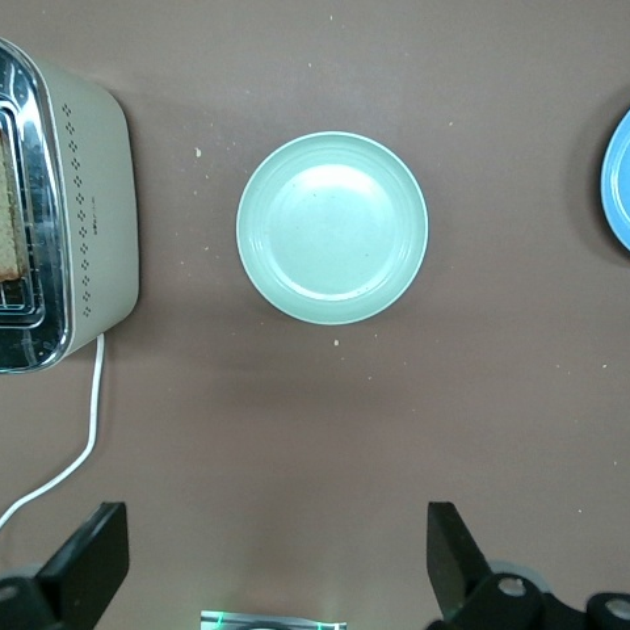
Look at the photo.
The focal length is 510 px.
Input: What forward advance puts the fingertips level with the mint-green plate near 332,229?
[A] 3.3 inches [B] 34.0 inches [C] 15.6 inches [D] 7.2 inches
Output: C
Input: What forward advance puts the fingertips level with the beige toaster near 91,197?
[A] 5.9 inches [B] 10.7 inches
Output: B
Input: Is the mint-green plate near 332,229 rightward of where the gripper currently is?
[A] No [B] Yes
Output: B
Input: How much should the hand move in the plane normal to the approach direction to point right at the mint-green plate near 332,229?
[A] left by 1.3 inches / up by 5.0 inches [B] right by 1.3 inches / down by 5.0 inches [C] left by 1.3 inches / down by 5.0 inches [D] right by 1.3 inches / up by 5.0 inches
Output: D
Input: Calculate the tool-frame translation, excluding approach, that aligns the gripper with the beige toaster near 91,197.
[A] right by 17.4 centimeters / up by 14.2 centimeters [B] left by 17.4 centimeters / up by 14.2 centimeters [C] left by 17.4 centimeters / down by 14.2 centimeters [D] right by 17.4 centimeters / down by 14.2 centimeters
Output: B
